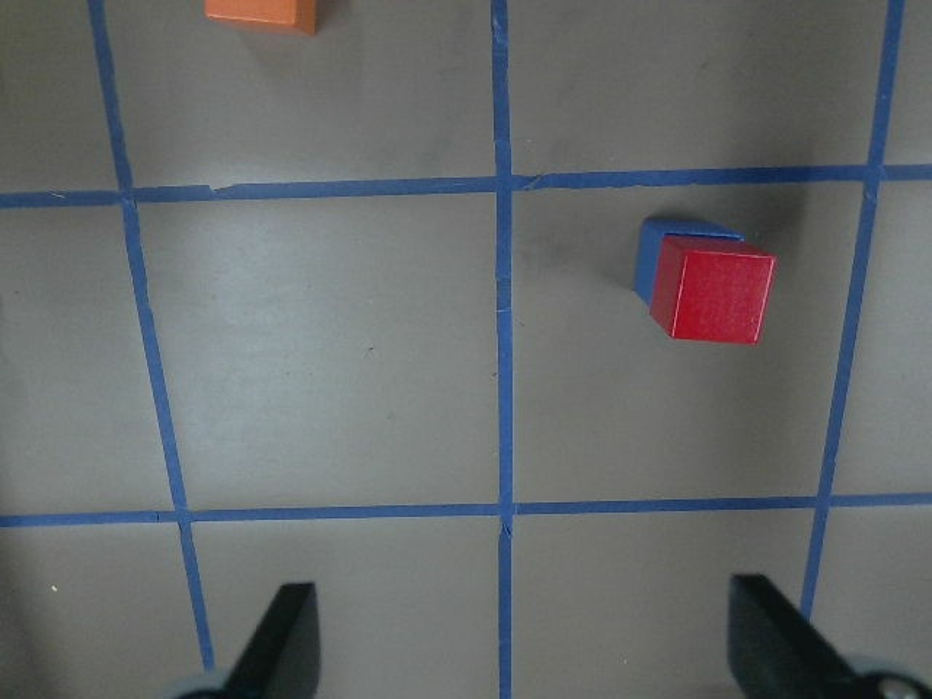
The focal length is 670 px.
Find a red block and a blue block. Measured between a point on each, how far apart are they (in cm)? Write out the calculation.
Red block: pixel (714, 280), depth ≈ 35.8 cm
Blue block: pixel (656, 229), depth ≈ 41.2 cm
Offset in the image plane ≈ 4.0 cm
Depth offset = 41.2 - 35.8 = 5.4 cm
Straight-line distance = sqrt(offset in the image plane^2 + depth offset^2) = sqrt(4.0^2 + 5.4^2) = 6.7 cm
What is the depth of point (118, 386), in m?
0.48
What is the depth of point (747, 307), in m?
0.36
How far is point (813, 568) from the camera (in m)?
0.53
